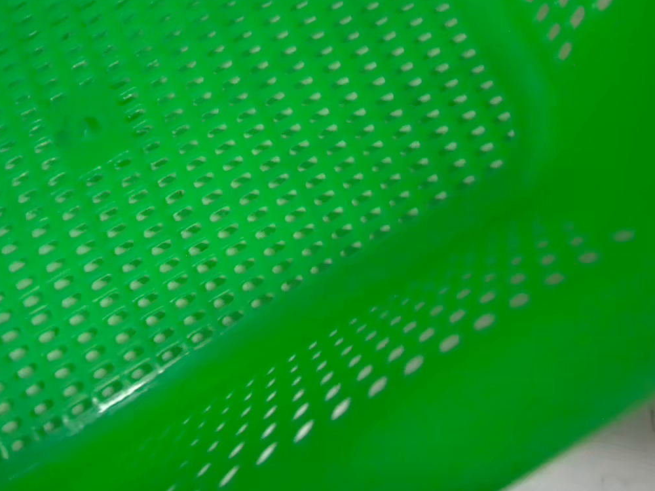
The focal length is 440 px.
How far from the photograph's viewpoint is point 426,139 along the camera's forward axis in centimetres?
15.3

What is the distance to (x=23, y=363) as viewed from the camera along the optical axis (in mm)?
180

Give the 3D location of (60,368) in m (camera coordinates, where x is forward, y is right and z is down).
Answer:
(0.178, -0.088, 0.039)

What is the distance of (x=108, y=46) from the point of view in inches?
7.27

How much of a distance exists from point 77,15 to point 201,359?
132 millimetres

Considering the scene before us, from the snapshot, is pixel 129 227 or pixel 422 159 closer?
pixel 422 159

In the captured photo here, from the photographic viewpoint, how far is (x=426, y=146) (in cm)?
15.3

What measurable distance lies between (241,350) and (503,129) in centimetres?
11.5

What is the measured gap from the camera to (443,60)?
15.3cm

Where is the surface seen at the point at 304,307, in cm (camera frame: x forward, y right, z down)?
(15.8, -0.6, 1.9)

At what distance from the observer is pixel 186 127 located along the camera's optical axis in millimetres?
175

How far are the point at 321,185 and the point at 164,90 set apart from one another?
6.8 cm

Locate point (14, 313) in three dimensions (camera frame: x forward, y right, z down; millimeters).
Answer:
(183, -105, 21)

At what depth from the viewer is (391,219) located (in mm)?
154

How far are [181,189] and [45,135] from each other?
0.056 meters

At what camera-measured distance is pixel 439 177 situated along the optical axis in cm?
15.1

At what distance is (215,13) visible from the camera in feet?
0.577

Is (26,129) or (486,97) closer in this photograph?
(486,97)

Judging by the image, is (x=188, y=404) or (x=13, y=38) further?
(x=13, y=38)

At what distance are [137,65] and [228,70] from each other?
0.114 ft

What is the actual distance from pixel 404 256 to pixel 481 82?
0.214 feet
